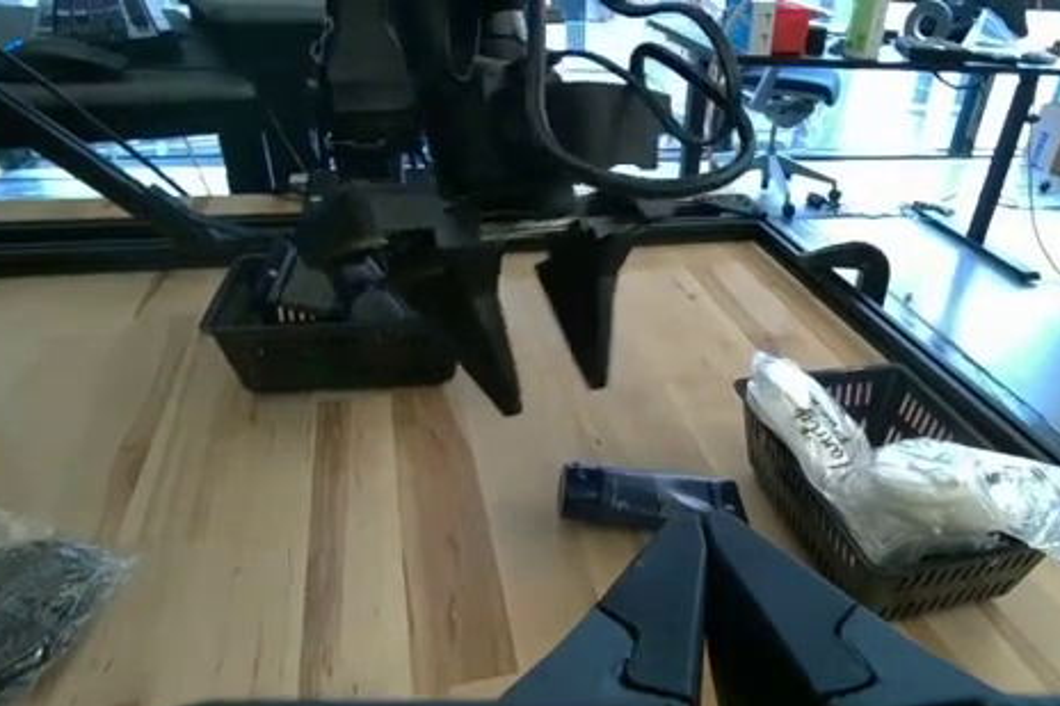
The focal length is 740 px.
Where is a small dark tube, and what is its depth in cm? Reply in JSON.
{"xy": [622, 499], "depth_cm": 38.0}
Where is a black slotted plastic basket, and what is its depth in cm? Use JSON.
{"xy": [969, 574], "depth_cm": 33.8}
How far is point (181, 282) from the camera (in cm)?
57.6
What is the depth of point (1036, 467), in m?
0.33
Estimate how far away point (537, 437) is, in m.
0.45
